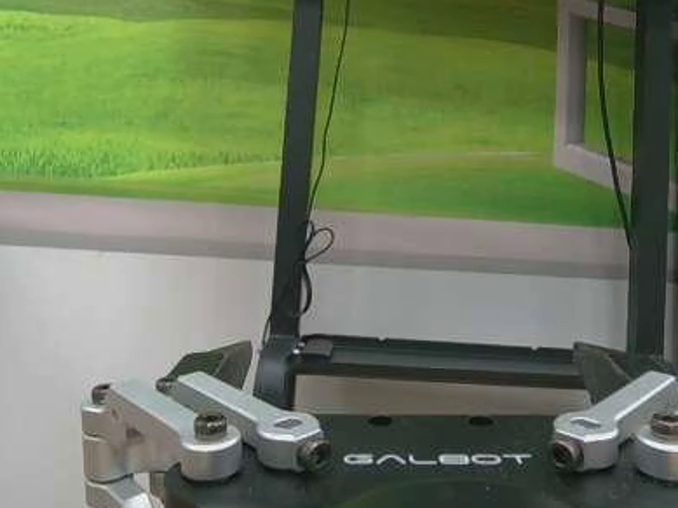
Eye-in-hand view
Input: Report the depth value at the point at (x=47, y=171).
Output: approx. 107.5 cm
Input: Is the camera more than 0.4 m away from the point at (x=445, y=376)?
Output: yes
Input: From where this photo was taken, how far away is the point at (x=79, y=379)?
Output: approx. 107.9 cm
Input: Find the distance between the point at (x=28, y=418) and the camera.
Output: approx. 108.1 cm
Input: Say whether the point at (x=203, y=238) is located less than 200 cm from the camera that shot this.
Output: yes
